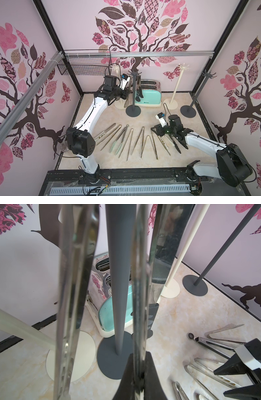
camera depth of the dark grey rack at (118, 289) = 10.8 cm
camera depth of pixel (42, 307) = 40.1 cm
camera depth of pixel (236, 244) = 48.9 cm
camera depth of pixel (32, 328) = 19.2 cm
camera depth of pixel (34, 278) = 32.8 cm
camera depth of pixel (195, 321) = 46.4 cm
foreground pick, pixel (42, 213) vs pixel (145, 360) = Pixel (145, 360)
